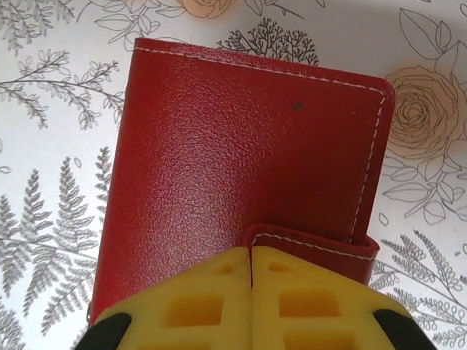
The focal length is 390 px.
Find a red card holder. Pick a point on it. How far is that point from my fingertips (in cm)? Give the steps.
Where the fingertips would meet: pixel (250, 266), depth: about 9.3 cm
Red card holder: pixel (248, 150), depth: about 10.4 cm
Forward = object depth - fingertip depth = 10.4 - 9.3 = 1.1 cm
Right of the fingertips: about -0.1 cm
Down from the fingertips: about -2.7 cm
Straight-line distance = sqrt(forward^2 + right^2 + down^2) = sqrt(1.1^2 + (-0.1)^2 + (-2.7)^2) = 2.9 cm
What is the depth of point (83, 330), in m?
0.180
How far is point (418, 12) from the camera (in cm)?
16.5
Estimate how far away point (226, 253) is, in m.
0.086
